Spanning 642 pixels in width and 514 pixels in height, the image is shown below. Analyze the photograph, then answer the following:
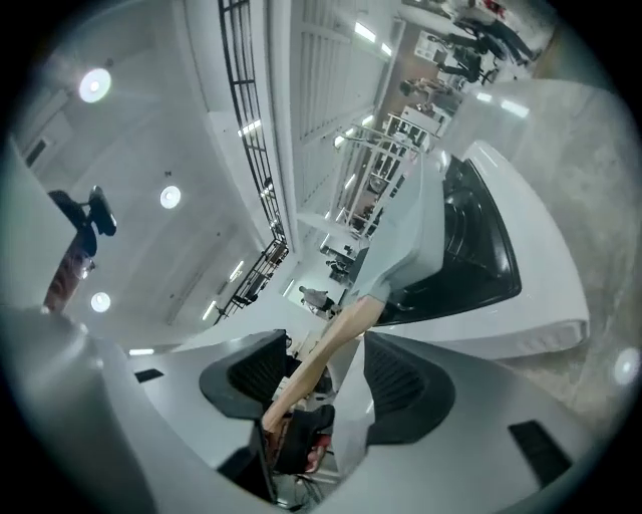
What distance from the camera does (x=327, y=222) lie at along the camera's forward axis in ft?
11.416

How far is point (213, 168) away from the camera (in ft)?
10.871

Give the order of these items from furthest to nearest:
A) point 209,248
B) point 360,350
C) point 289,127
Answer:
point 209,248 → point 289,127 → point 360,350

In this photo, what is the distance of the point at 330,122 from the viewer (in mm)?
2840

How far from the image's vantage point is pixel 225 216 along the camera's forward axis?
461.6cm

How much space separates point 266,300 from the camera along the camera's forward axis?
3351 mm

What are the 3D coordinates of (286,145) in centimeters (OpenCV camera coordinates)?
(-59.7, -176.9, 206.5)

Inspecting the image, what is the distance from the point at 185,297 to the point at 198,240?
2270mm

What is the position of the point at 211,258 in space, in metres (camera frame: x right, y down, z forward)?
(-4.164, 0.093, 4.848)

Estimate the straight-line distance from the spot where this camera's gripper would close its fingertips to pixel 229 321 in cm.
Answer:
388.3

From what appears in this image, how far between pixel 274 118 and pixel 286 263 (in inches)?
167.08

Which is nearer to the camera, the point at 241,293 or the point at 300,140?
the point at 300,140

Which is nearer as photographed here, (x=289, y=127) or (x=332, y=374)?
(x=332, y=374)

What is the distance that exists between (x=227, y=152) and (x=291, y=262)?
3.980 m

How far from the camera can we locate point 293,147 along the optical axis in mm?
2088

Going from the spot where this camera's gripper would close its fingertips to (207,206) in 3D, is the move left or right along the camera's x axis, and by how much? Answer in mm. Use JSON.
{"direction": "left", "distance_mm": 3530}

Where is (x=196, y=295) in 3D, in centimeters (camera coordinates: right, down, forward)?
(-494.8, 153.7, 475.0)

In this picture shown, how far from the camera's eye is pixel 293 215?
141.70 inches

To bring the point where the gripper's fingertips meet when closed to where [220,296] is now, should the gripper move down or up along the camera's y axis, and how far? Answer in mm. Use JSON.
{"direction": "down", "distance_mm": 1753}

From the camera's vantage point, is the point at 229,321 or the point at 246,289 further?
the point at 246,289

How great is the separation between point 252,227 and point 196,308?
4119 mm

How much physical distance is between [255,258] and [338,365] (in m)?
7.187

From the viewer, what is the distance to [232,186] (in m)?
3.836

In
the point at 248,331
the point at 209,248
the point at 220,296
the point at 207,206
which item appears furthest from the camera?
the point at 220,296

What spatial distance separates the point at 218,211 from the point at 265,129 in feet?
11.614

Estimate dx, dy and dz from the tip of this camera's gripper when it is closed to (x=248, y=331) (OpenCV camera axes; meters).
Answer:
(-1.641, 1.601, 2.798)

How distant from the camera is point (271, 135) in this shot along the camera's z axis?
187.8 centimetres
